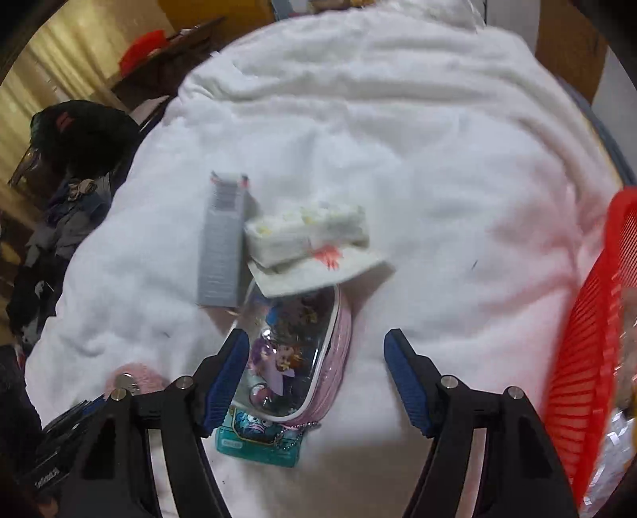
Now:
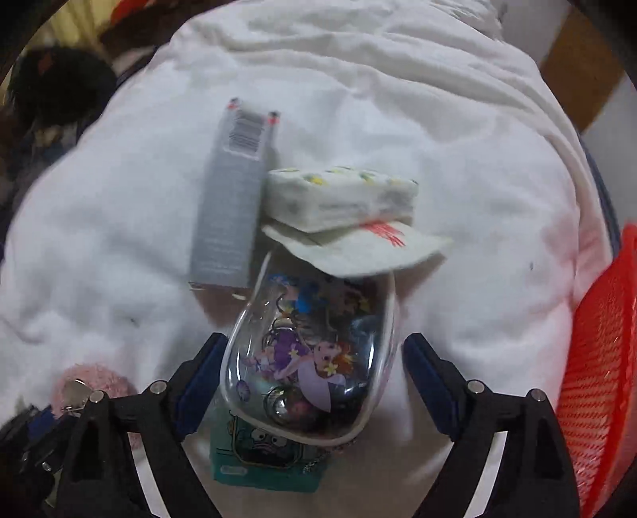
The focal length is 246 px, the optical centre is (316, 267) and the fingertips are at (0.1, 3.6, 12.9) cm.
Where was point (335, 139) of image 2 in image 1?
[310, 177]
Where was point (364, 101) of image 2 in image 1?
[338, 134]
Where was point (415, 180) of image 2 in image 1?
[363, 206]
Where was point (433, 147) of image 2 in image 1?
[398, 163]
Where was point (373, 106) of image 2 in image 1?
[346, 135]
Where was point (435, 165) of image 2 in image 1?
[391, 184]
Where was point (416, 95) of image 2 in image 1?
[381, 117]
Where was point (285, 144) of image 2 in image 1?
[266, 193]
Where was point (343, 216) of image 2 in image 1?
[289, 252]
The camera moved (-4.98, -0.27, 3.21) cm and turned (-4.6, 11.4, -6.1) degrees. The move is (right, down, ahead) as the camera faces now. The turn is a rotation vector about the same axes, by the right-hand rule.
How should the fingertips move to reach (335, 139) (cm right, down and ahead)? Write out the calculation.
Same point in image 1: (310, 177)
Lens distortion: large, but it mostly cancels out here
Without the rotation = (310, 177) rotated by (4.6, -11.4, 6.1) degrees = (271, 149)
Shift in x = 271 - 335 = -64 px
Pixels from centre = 271 - 316 = -45 px
Depth = (focal length × move right - pixels from centre × move ahead) / shift = (246 × (-4.98) - (-45) × 3.21) / (-64) = (-1225.08 - (-144.45)) / (-64) = -1080.63 / (-64) = 16.9 cm
Right of the camera ≈ 1.4 cm
Down from the camera ≈ -9.8 cm
From the fingertips = (right, down, depth) - fingertips = (1.4, -9.8, 16.9) - (0.1, 3.6, 12.9) = (1.3, -13.4, 4.0) cm
Between the fingers? no
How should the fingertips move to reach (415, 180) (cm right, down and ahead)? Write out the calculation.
Same point in image 1: (363, 206)
Lens distortion: too large to triangulate
Depth ≈ 13.8 cm
Right of the camera ≈ 6.2 cm
Down from the camera ≈ -5.5 cm
From the fingertips = (right, down, depth) - fingertips = (6.2, -5.5, 13.8) - (0.1, 3.6, 12.9) = (6.1, -9.1, 0.9) cm
Between the fingers? no
